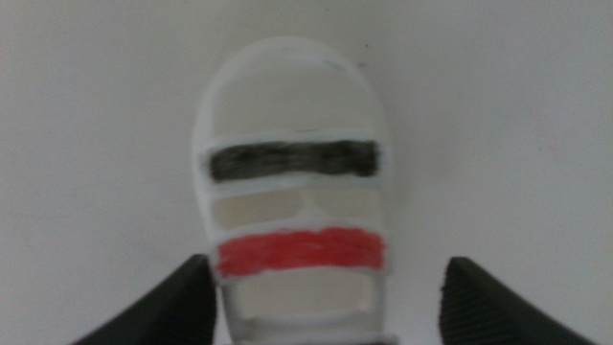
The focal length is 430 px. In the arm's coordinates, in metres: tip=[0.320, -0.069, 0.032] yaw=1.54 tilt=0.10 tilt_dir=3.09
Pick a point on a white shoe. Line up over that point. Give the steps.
White shoe: pixel (294, 207)
Where the gripper would land: (330, 287)
Offset right in the image: about -0.010 m
Offset up in the image: about 0.026 m
Image right, in the arm's axes = (cos(yaw), sin(yaw)) = (cos(1.54), sin(1.54)) = (0.031, 1.000)
Image up, in the arm's axes = (-sin(yaw), cos(yaw)) = (-1.000, 0.031)
Move = offset right * image right + offset up * image up = -0.010 * (0.031, 1.000) + 0.026 * (-1.000, 0.031) = (-0.026, -0.009) m
Target = tip + move = (0.320, -0.069) + (-0.026, -0.009) = (0.294, -0.078) m
Length of the move = sqrt((-0.026)^2 + (-0.009)^2) = 0.028 m
Lined up to begin with (within 0.02 m)? 0.028 >= 0.02, so no
